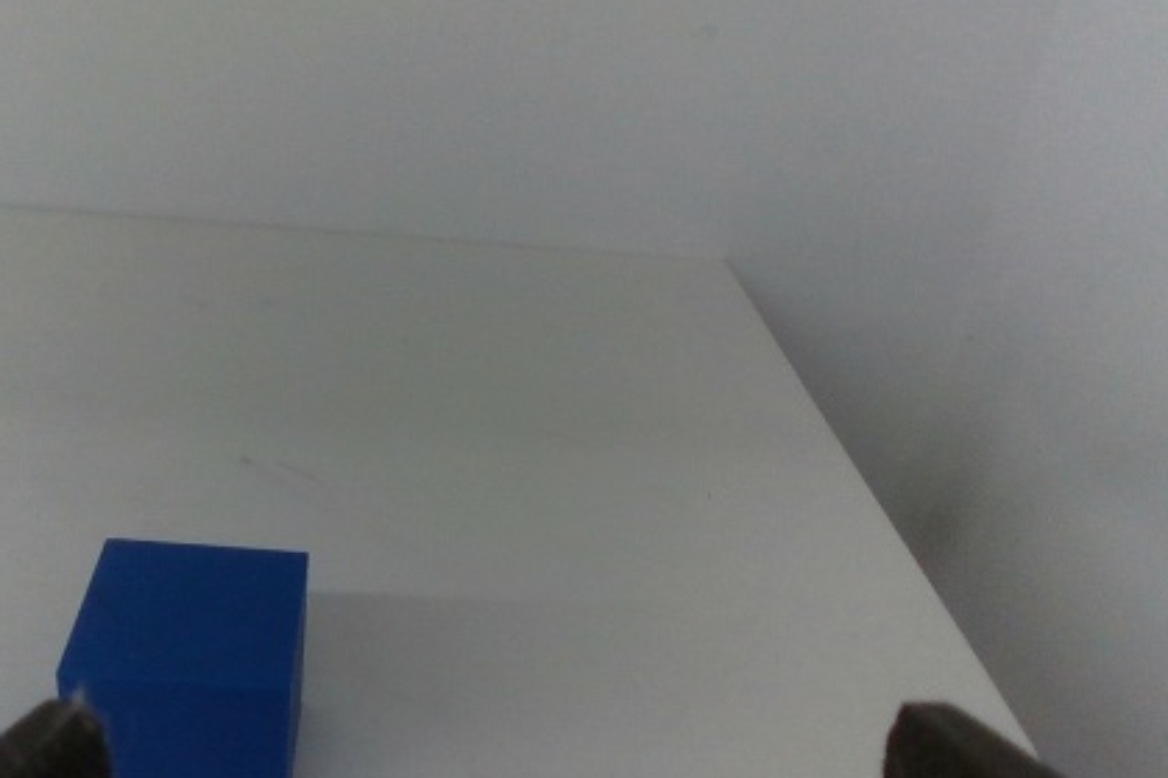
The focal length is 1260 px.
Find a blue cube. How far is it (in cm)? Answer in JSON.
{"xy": [190, 692], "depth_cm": 26.9}
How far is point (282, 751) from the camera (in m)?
0.278
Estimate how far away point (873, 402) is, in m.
0.715
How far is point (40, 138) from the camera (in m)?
0.623
